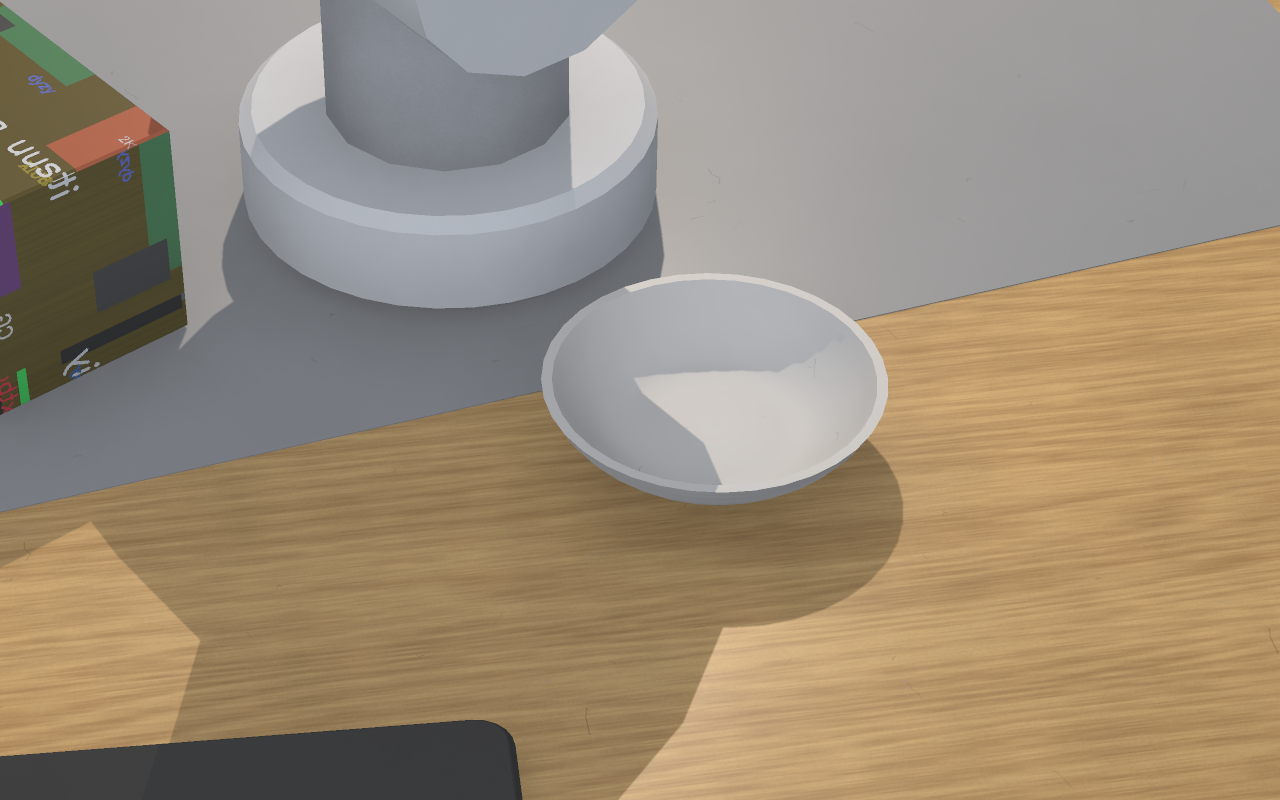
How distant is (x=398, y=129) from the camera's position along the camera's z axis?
0.941m

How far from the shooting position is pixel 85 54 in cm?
105.5

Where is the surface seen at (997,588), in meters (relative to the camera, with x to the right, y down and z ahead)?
(0.097, 0.051, 0.863)

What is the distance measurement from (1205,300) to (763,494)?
0.588 feet

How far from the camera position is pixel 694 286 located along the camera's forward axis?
929 mm

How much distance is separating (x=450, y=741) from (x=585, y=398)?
0.137 metres

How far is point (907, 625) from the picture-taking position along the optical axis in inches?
33.51

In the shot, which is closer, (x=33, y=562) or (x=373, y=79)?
(x=33, y=562)

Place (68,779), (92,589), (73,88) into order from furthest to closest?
(73,88) > (92,589) > (68,779)

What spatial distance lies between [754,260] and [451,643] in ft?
0.621

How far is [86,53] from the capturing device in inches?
41.57

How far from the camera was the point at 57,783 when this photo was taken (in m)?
0.790

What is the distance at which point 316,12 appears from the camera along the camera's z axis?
42.41 inches

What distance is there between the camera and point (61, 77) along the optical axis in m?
0.918

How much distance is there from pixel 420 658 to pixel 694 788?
8.5 centimetres

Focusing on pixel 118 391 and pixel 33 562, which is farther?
pixel 118 391

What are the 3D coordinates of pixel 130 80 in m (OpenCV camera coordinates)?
(-0.167, -0.104, 1.044)

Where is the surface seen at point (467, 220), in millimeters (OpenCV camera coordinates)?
(-50, -52, 930)

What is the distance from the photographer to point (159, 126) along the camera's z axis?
900 mm

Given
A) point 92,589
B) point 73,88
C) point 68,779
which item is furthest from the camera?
point 73,88

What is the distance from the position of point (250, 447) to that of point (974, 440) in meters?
0.206

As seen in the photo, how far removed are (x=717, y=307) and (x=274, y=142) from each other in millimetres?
144
